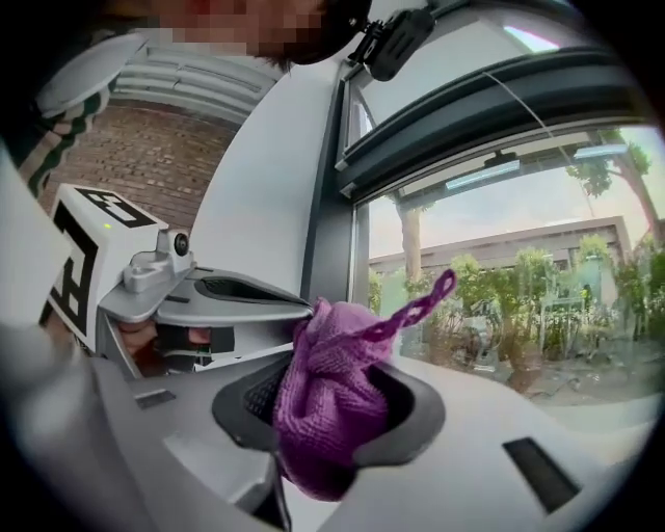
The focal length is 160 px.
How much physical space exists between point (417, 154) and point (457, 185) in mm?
104

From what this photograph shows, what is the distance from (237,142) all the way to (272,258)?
293mm

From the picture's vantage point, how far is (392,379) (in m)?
0.068

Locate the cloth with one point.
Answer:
(327, 399)

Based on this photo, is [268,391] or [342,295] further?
[342,295]

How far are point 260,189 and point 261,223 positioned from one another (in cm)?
8.2

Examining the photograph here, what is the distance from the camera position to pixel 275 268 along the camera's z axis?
32.5 cm

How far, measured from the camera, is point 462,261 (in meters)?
0.226

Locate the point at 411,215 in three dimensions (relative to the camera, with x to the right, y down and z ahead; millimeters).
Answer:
(175, -122, 313)

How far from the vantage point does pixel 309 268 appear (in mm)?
335

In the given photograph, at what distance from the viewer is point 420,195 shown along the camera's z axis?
0.299m

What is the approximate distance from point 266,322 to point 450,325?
0.944 feet

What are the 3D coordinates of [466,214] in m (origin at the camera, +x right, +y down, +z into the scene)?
(0.242, -0.103, 0.224)

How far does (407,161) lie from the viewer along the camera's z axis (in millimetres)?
281

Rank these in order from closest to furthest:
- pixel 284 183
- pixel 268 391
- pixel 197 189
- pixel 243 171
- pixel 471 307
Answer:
pixel 268 391
pixel 471 307
pixel 243 171
pixel 284 183
pixel 197 189

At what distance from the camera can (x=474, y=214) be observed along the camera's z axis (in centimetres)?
21.3

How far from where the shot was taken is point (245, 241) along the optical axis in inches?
11.36

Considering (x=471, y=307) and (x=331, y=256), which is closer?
(x=471, y=307)
